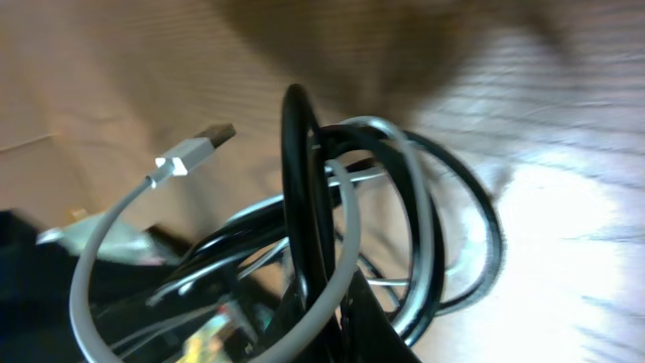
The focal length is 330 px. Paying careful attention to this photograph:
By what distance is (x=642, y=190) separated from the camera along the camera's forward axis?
0.12 metres

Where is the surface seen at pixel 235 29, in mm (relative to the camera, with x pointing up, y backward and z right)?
(104, -226, -58)

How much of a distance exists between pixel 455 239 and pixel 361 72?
110mm

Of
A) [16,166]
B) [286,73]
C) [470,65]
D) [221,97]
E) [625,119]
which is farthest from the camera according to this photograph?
[16,166]

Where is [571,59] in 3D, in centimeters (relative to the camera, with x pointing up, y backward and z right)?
(4.5, -12.0, 9.4)

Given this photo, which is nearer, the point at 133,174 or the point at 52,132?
the point at 133,174

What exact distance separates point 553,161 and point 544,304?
0.08 metres

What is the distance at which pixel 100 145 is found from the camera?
22.71 inches

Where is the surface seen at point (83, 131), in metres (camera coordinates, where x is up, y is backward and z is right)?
(0.091, -0.609, -0.444)

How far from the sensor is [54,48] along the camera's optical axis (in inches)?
19.31

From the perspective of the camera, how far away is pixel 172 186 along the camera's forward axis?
43.6 cm

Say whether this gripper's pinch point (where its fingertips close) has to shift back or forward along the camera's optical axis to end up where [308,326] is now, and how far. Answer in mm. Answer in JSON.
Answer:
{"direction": "back", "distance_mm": 29}

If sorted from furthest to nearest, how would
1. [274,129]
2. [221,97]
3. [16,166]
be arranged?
[16,166]
[221,97]
[274,129]

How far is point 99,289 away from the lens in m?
0.13

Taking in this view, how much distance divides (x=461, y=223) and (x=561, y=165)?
0.193ft

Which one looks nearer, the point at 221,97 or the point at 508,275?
the point at 508,275

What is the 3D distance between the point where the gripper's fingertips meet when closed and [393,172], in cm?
5.3

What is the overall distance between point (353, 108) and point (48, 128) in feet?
2.76

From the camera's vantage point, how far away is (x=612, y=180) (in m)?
0.13

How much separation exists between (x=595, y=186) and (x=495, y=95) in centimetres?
5.5

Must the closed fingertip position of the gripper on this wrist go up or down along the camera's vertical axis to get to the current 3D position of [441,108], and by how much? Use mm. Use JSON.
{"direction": "up", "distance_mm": 70}

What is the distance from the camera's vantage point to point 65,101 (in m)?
0.59

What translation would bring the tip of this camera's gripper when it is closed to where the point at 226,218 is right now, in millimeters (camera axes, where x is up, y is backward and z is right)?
(-9, -281, -107)

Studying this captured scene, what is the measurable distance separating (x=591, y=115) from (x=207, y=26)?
0.24 metres

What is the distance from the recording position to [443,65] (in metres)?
0.15

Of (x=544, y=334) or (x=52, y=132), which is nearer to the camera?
(x=544, y=334)

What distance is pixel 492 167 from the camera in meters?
0.16
